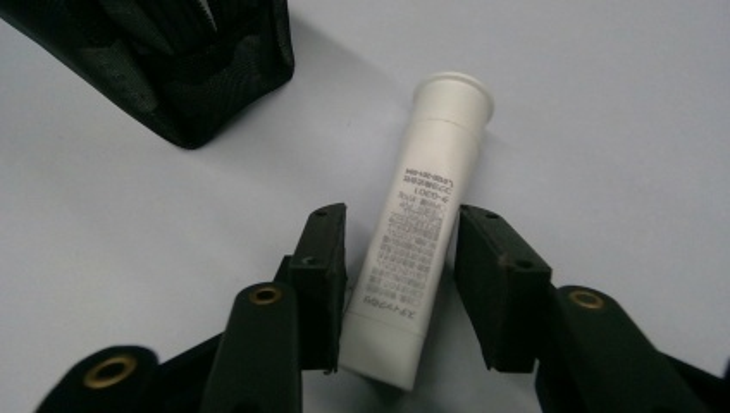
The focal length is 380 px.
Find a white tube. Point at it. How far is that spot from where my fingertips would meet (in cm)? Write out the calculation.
Where the fingertips would meet: pixel (394, 228), depth ≈ 11.2 cm
White tube: pixel (393, 295), depth ≈ 7.7 cm
Forward = object depth - fingertip depth = 7.7 - 11.2 = -3.5 cm
Right of the fingertips ≈ -0.3 cm
Down from the fingertips ≈ 1.2 cm
Distance = √(forward² + right² + down²) = √((-3.5)² + (-0.3)² + 1.2²) = 3.7 cm
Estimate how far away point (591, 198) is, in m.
0.122
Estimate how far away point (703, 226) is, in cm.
11.8
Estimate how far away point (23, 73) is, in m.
0.148
